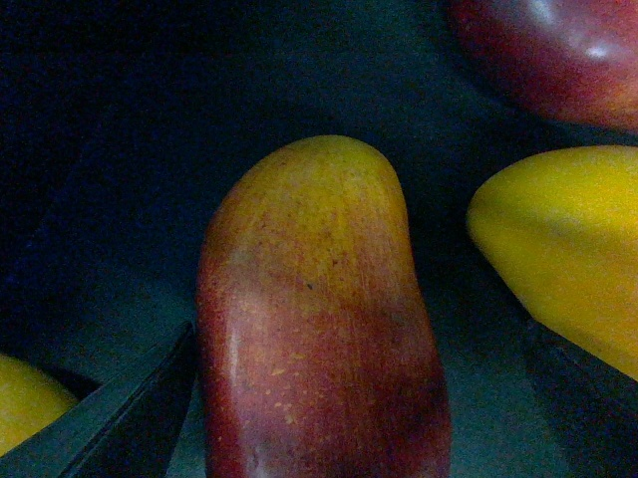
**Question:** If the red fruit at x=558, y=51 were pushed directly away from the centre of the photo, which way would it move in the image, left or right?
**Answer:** right

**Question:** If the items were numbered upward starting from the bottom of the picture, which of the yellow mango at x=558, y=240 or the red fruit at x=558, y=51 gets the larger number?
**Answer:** the red fruit

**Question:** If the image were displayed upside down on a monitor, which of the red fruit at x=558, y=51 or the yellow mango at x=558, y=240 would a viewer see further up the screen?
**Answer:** the yellow mango

